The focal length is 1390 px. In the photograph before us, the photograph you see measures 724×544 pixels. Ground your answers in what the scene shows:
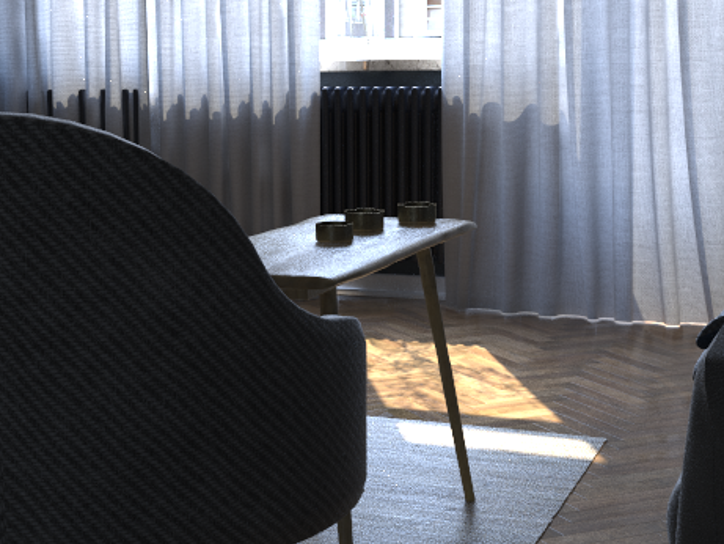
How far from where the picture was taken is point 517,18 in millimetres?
4499

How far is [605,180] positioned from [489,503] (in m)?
2.03

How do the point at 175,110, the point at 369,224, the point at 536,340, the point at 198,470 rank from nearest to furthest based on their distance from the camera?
the point at 198,470, the point at 369,224, the point at 536,340, the point at 175,110

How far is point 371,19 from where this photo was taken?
4.88m

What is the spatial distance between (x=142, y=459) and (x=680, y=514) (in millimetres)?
519

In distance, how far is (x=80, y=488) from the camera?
131 cm

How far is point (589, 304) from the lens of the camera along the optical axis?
4.52 meters

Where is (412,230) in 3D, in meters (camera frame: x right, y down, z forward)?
(0.09, -0.07, 2.49)

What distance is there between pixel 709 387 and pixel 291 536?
450mm

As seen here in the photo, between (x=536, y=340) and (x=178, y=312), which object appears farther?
(x=536, y=340)

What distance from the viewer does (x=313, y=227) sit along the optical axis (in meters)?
2.53

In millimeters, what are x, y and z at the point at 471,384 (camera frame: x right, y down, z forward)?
(284, 292, 3668)

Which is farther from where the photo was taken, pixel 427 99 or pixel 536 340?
pixel 427 99

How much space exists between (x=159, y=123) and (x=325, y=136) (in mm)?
622

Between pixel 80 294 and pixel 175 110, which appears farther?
pixel 175 110

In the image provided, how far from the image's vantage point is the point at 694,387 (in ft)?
4.32

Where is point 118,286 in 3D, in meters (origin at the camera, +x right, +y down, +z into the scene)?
(-0.22, 0.01, 1.27)

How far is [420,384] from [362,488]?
2100mm

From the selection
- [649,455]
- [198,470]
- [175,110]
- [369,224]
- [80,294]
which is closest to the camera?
[80,294]

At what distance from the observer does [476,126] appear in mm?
4590

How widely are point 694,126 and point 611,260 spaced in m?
0.50

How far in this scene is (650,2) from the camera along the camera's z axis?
4.31 meters

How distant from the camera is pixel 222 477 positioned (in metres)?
1.36
